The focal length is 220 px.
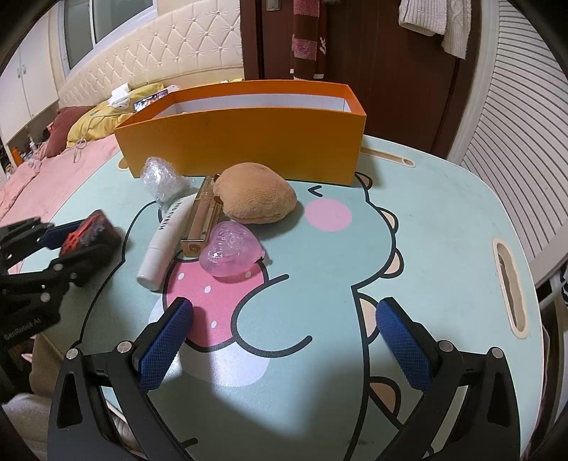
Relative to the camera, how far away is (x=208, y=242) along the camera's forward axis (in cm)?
12.8

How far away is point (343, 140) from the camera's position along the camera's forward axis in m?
0.150

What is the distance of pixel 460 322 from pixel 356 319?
3.07 inches

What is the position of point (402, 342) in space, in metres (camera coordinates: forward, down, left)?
(0.076, 0.045, -0.052)

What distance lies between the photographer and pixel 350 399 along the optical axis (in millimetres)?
82

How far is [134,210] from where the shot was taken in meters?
0.171

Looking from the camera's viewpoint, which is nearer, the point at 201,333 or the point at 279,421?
the point at 279,421

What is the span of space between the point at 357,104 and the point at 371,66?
591 millimetres

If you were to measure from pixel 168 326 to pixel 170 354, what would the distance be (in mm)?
13

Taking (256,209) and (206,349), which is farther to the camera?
(256,209)

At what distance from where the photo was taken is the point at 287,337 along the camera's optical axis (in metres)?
0.106

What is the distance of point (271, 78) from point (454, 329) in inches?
32.98

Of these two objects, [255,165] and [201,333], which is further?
[255,165]

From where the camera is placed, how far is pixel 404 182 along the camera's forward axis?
7.54 inches

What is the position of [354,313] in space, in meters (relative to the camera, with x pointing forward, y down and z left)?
(0.113, 0.043, -0.040)

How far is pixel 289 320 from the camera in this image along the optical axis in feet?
0.367

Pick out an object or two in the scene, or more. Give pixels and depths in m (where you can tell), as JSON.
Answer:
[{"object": "bubble-wrap wad", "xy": [163, 177], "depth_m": 0.156}, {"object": "open orange box", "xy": [241, 142], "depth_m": 0.162}, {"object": "mint table", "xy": [443, 213], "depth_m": 0.165}, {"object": "white tube", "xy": [167, 241], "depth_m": 0.127}, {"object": "gold bottle", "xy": [204, 216], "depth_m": 0.140}, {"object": "pink clear heart", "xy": [230, 254]}]

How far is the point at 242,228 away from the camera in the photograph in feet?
0.433
